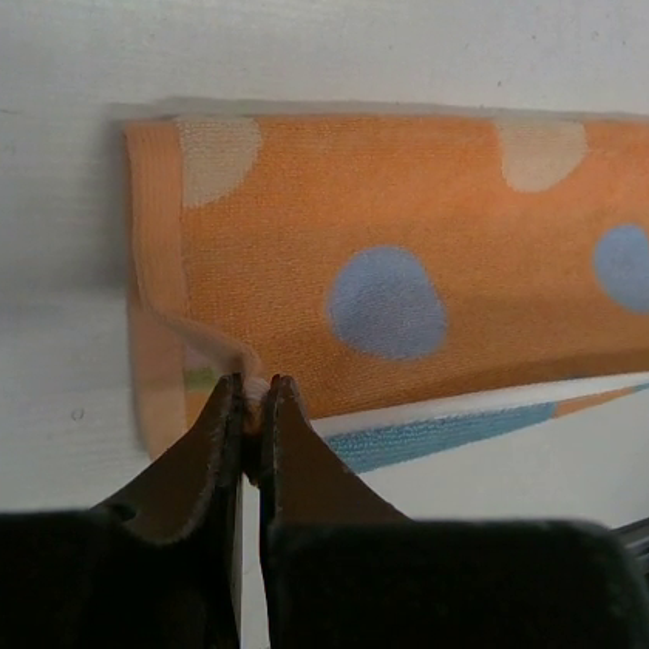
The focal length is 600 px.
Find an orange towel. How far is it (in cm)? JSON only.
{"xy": [390, 261], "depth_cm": 21.9}
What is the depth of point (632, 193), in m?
0.266
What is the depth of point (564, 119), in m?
0.238
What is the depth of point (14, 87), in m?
0.151
